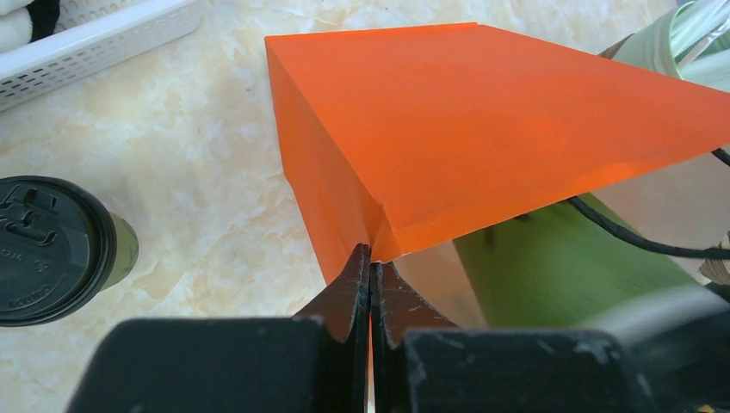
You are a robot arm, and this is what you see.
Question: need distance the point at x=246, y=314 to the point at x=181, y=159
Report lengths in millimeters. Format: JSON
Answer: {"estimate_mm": 159}

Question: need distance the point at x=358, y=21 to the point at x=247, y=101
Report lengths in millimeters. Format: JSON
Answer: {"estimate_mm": 157}

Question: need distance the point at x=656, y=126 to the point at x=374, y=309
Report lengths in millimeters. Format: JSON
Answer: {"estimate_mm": 171}

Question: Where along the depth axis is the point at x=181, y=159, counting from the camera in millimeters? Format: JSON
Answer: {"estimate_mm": 349}

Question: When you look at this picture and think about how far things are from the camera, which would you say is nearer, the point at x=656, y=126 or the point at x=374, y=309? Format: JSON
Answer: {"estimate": "point at x=374, y=309"}

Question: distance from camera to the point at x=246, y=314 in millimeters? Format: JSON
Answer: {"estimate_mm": 348}

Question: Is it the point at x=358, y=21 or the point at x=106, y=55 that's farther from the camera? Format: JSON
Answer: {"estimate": "point at x=358, y=21"}

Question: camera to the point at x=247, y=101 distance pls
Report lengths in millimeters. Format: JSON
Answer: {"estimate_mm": 373}

